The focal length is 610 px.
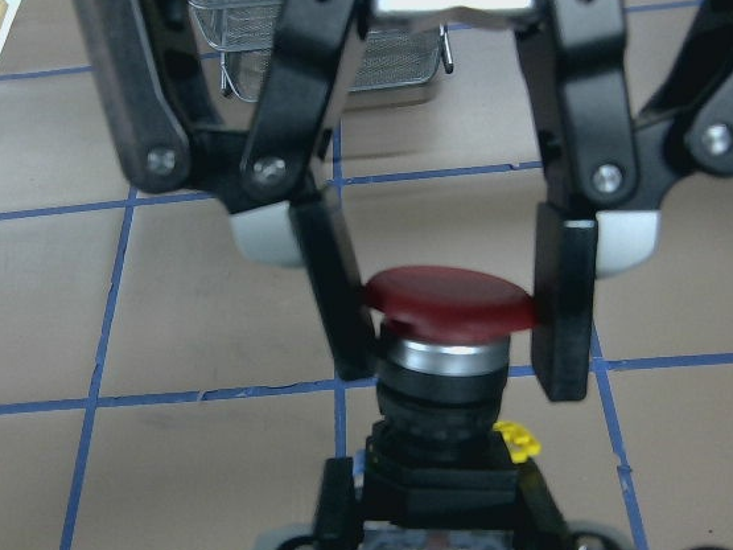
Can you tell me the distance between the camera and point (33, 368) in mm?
615

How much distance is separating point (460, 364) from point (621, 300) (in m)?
0.511

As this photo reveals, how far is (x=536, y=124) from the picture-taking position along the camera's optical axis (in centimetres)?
12.6

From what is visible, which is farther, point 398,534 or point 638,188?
point 398,534

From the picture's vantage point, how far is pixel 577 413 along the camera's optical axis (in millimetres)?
537

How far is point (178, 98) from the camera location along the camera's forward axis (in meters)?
0.117

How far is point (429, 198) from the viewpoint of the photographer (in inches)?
26.26

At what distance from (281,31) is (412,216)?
554 millimetres

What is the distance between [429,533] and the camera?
13.8cm

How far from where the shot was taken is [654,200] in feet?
0.376

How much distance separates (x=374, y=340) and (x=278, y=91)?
0.187 feet

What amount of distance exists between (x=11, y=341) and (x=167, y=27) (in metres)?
0.624

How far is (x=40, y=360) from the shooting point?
61.9 centimetres

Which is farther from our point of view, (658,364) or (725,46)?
(658,364)

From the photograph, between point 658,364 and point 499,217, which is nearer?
point 658,364

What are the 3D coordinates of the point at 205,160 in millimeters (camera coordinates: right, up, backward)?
(-31, 22, -118)

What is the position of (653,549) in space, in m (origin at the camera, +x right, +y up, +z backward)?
(0.226, -0.217, -0.478)

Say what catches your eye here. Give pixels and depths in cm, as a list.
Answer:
- button [449,302]: 12.9 cm
